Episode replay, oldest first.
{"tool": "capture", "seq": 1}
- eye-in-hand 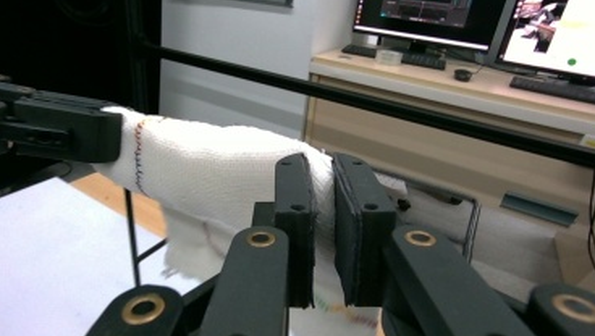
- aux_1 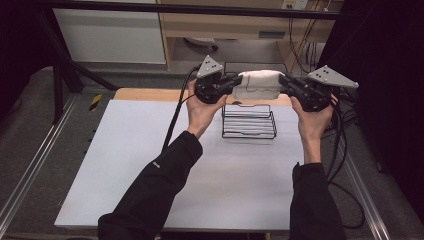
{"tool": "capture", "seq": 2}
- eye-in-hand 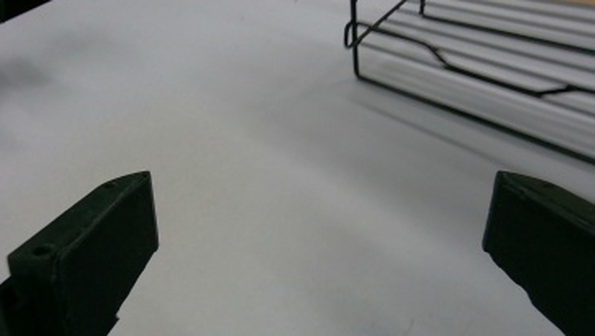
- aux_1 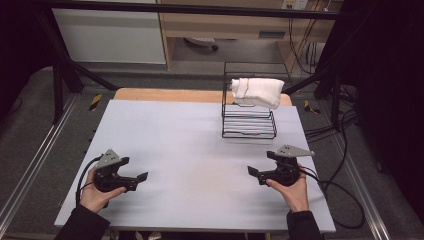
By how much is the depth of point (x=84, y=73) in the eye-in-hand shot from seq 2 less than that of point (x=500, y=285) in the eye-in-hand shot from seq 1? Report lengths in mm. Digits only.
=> 1092
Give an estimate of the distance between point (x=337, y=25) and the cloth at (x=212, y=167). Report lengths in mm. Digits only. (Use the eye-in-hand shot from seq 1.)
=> 1549
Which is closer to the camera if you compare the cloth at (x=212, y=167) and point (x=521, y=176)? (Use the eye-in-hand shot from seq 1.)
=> cloth at (x=212, y=167)
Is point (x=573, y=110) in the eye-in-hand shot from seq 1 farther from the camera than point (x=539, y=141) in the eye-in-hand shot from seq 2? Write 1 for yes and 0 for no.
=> 1
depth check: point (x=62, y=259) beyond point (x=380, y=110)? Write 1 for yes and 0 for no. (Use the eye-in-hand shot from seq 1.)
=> 0
